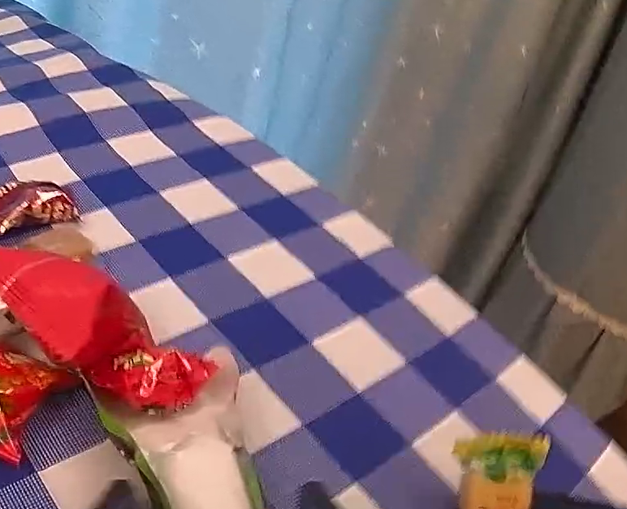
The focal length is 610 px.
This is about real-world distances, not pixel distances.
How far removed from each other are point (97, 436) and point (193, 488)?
0.172 feet

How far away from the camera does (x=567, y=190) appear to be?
1.068m

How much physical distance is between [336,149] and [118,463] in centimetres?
97.7

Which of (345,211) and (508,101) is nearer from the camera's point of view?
(345,211)

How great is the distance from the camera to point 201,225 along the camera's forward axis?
0.272 meters

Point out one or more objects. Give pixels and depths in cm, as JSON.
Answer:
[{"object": "white-green packet", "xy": [213, 499], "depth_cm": 13.7}]

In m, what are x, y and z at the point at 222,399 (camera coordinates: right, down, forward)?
(-0.026, 0.041, 0.168)

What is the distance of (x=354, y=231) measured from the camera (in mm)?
296

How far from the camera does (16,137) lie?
0.292 meters

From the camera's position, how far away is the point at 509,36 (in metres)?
0.955

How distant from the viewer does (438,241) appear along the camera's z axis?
1206 mm

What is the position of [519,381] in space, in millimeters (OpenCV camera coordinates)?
(89, 51, 245)

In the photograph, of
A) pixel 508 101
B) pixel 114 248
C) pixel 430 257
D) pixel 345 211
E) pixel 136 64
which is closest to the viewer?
pixel 114 248

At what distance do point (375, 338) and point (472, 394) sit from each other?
0.149 feet

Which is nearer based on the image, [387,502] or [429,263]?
[387,502]

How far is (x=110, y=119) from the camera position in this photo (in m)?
0.324

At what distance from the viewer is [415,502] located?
186 mm

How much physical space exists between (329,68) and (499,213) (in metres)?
0.467
